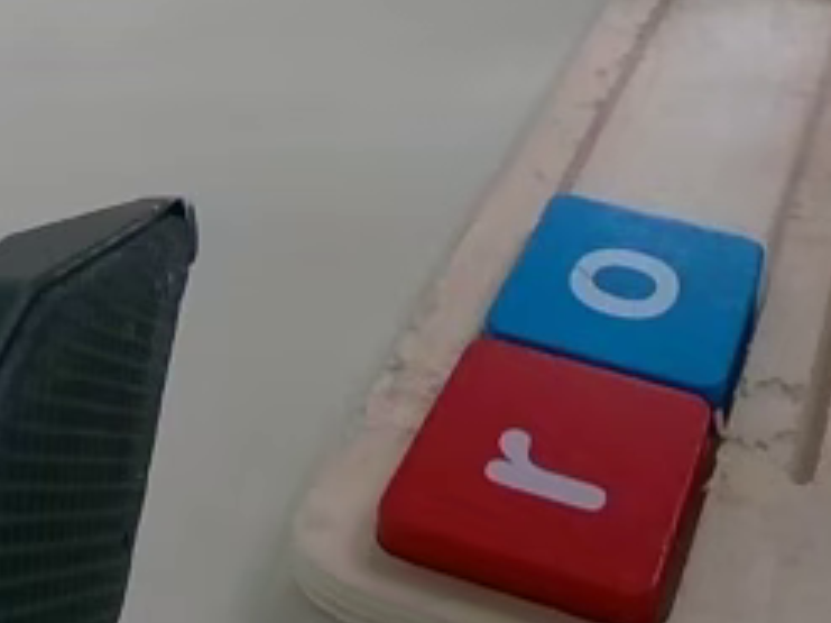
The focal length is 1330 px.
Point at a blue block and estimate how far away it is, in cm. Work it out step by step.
Pixel: (654, 298)
Edge pixels: (521, 256), (749, 327)
Size in the image = √((749 − 521)² + (327 − 256)²) = 239 px
Physical size ≈ 2.9 cm
Distance = focal length × physical size / size in the image = 1330 × 2.9 / 239 = 16.1 cm
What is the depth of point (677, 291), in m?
0.162
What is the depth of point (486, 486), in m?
0.135
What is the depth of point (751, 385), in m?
0.155
